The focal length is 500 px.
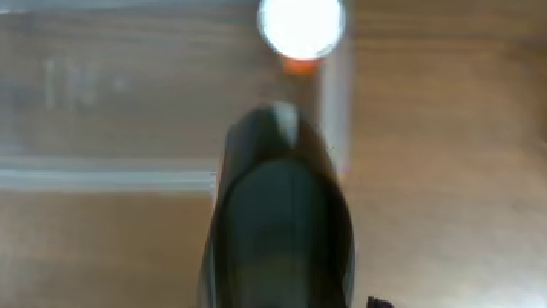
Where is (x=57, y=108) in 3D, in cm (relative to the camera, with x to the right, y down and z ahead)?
(-16.8, -3.6, 37.9)

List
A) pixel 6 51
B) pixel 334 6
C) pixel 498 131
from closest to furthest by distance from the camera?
pixel 334 6, pixel 498 131, pixel 6 51

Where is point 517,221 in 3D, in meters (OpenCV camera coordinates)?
(0.173, 0.048, 0.358)

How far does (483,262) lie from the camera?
362 millimetres

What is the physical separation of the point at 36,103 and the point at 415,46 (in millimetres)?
289

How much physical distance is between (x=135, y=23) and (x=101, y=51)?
3.4 centimetres

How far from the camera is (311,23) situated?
220 mm

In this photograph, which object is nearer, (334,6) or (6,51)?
(334,6)

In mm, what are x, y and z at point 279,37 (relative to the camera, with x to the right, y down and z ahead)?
(3, -52, 222)

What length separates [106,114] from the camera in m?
0.376

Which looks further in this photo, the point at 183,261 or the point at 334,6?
the point at 183,261

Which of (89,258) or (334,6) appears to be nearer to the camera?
(334,6)

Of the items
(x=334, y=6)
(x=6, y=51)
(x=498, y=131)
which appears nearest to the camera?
(x=334, y=6)

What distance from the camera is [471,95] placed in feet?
1.163

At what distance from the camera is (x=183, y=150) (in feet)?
1.225

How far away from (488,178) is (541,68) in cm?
8.4

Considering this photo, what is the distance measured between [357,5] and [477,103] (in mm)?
109

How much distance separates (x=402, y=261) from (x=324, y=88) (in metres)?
0.138

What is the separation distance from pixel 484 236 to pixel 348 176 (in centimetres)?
10.6

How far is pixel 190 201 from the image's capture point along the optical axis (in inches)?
14.81

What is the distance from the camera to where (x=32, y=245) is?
389 millimetres

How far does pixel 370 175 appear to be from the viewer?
36.4 centimetres

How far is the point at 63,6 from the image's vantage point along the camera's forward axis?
0.373 metres
